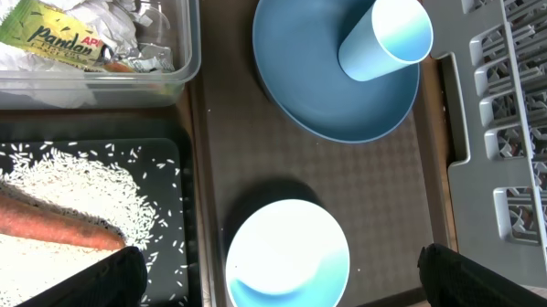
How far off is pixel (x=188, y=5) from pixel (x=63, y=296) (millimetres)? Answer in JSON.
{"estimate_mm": 213}
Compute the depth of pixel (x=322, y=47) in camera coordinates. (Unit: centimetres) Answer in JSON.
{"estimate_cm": 35.8}
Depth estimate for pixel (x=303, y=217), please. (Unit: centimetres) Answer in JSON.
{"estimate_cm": 29.3}
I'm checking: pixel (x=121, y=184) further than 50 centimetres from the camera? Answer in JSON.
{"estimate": false}
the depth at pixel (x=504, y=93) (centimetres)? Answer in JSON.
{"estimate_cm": 33.7}
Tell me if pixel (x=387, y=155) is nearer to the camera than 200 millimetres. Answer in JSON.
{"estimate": false}
